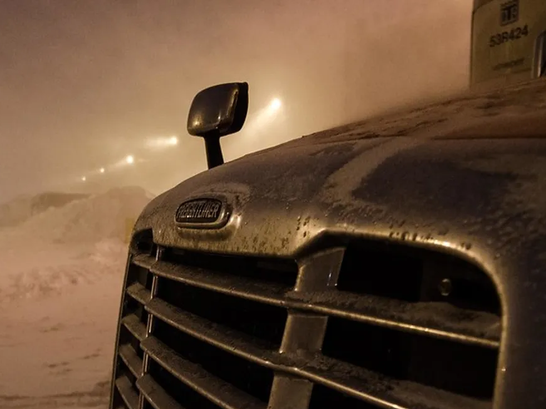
I need the actual distance from the side mirror at <218, 116> to the grille slat at <346, 306>, not the on-screen one. A rough figure will do. Write numbers in words.
Answer: one hundred fifty-one centimetres
Please work out how wide the side mirror at <218, 116> is. A rough figure will do. Write numbers in words.
Answer: twenty-three centimetres
Sanity check: how long is the side mirror at <218, 116> really? A rough figure will do. Write numbers in words.
Answer: thirty-five centimetres
